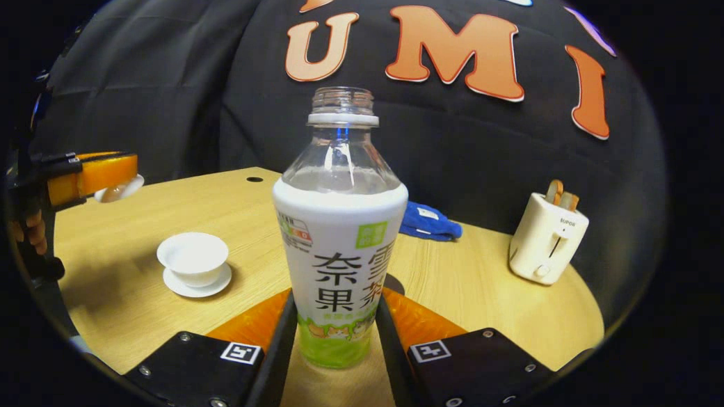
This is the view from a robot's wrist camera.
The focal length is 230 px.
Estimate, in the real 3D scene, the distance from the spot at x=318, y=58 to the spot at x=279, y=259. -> 67 cm
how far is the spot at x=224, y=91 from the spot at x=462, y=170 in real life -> 103 cm
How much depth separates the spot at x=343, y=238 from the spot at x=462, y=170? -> 44 cm
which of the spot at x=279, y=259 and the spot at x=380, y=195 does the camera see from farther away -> the spot at x=279, y=259
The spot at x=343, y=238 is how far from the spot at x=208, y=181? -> 68 cm
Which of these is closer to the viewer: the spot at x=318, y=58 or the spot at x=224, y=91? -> the spot at x=318, y=58
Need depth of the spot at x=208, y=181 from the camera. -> 57 cm
